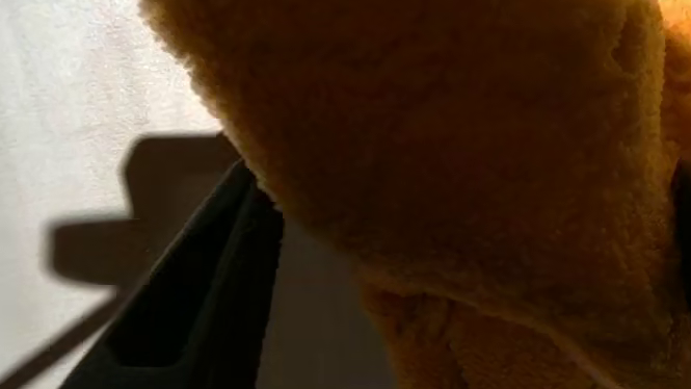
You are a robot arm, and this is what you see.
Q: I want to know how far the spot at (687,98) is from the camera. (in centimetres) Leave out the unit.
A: 13.1
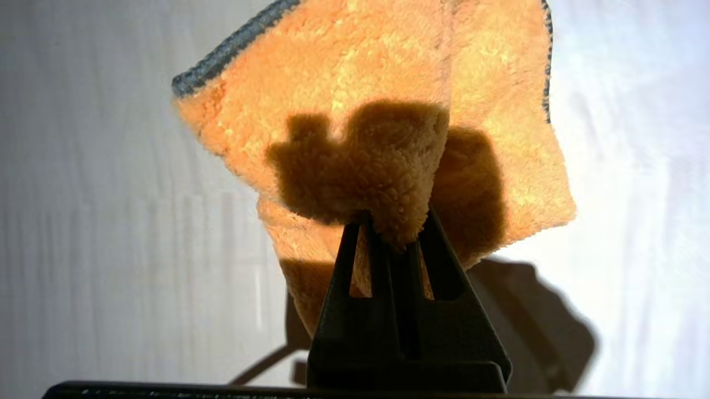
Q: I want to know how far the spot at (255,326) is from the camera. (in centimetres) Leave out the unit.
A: 19.1
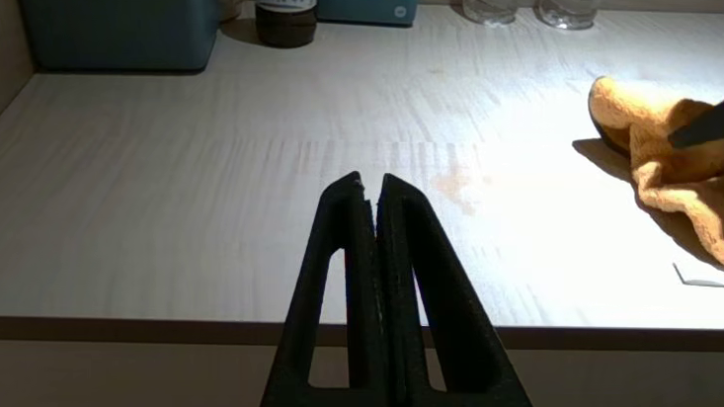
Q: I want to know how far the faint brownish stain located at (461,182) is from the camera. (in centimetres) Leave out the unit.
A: 48.6
